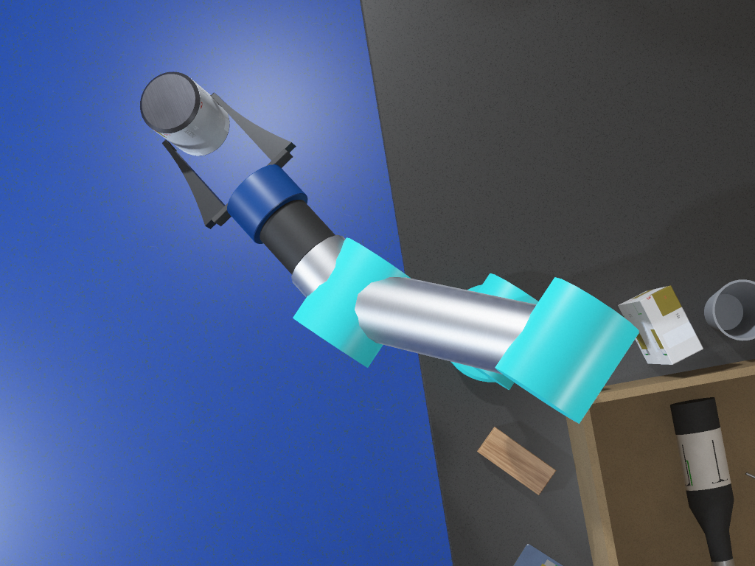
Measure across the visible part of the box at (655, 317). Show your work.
Actual span ≈ 9.7 cm
Endpoints: (643, 293), (678, 361)
Apparent span = √((678 − 643)² + (361 − 293)²) = 76 px
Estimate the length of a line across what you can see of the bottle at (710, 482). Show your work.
Actual span ≈ 5.9 cm
Endpoints: (686, 487), (730, 479)
Apparent span = √((730 − 686)² + (487 − 479)²) = 45 px
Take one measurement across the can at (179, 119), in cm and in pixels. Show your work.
Actual span ≈ 7.1 cm
Endpoints: (165, 137), (204, 90)
Apparent span = √((204 − 165)² + (137 − 90)²) = 61 px
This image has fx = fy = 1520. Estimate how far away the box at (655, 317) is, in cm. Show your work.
Depth = focal length × actual span ÷ apparent span = 1520 × 9.7 ÷ 76 = 194.0 cm
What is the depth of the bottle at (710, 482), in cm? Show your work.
Depth = focal length × actual span ÷ apparent span = 1520 × 5.9 ÷ 45 = 199.3 cm
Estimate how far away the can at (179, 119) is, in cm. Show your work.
Depth = focal length × actual span ÷ apparent span = 1520 × 7.1 ÷ 61 = 176.9 cm
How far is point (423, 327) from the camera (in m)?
1.597
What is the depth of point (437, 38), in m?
2.089
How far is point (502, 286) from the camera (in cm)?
187.2
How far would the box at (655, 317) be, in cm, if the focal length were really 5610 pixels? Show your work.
Depth = focal length × actual span ÷ apparent span = 5610 × 9.7 ÷ 76 = 716.0 cm
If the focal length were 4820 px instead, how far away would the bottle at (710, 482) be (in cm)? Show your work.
Depth = focal length × actual span ÷ apparent span = 4820 × 5.9 ÷ 45 = 632.0 cm
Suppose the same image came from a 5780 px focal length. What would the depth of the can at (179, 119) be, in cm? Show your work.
Depth = focal length × actual span ÷ apparent span = 5780 × 7.1 ÷ 61 = 672.8 cm
